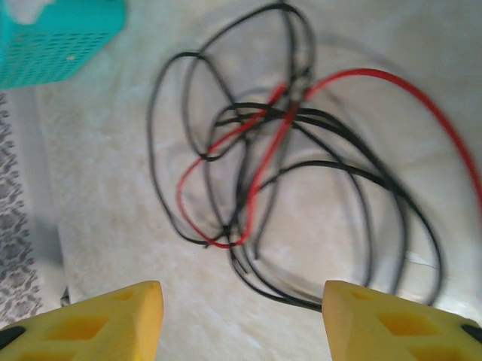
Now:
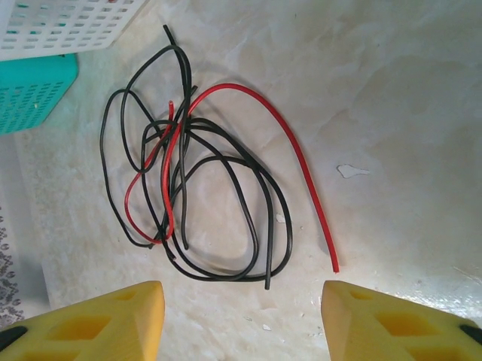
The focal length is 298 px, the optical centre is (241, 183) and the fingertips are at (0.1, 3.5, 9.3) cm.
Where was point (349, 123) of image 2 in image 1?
out of view
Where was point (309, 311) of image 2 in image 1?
out of view
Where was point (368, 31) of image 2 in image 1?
out of view
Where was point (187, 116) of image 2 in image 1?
[293, 103]
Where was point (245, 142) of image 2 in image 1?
[377, 150]
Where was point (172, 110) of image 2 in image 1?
[276, 95]
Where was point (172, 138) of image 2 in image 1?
[263, 128]
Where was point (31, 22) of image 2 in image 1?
out of view
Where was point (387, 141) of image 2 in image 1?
out of view
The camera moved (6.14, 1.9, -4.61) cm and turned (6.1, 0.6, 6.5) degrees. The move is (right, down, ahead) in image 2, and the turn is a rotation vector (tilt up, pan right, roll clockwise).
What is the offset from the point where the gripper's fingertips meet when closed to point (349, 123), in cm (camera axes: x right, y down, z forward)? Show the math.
In image 1: out of view, so can't triangulate
Depth ≈ 14.7 cm
Right of the camera = (x - centre x) × depth / focal length = (349 - 241) × 14.7 / 298 = 5.3 cm
Down from the camera = (y - centre y) × depth / focal length = (123 - 183) × 14.7 / 298 = -3.0 cm
Offset = (right, down, depth) - fingertips = (5.3, -3.0, 14.7) - (0.1, 3.5, 9.3) = (5.2, -6.5, 5.4) cm
Would closing now pinch that exact spot? no
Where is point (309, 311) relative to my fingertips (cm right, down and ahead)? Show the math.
In image 1: out of view, so can't triangulate
Depth ≈ 17.8 cm
Right of the camera = (x - centre x) × depth / focal length = (309 - 241) × 17.8 / 298 = 4.1 cm
Down from the camera = (y - centre y) × depth / focal length = (311 - 183) × 17.8 / 298 = 7.6 cm
Offset = (right, down, depth) - fingertips = (4.1, 7.6, 17.8) - (0.1, 3.5, 9.3) = (4.0, 4.1, 8.5) cm
Would closing now pinch that exact spot? no
